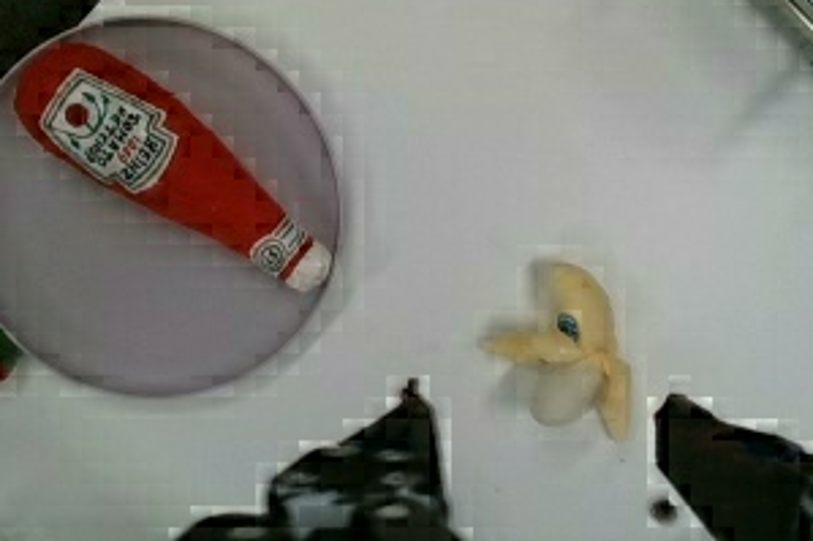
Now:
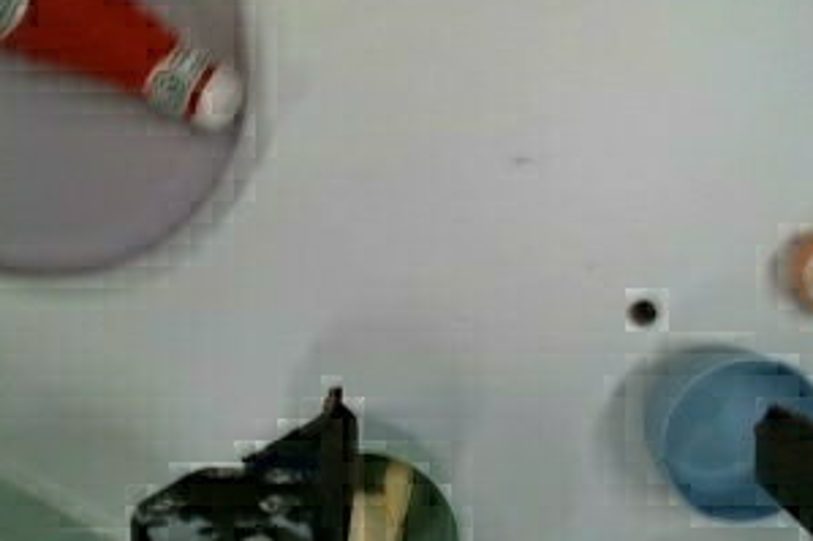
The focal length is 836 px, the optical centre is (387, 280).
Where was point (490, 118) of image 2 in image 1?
out of view
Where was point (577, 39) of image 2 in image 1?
out of view
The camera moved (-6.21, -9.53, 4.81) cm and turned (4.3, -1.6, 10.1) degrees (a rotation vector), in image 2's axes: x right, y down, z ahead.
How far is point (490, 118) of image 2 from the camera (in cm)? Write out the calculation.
In image 1: out of view, so can't triangulate
Depth by eye ≈ 50.8 cm
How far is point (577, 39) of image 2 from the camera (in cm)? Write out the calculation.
In image 1: out of view, so can't triangulate
Depth by eye ≈ 51.0 cm
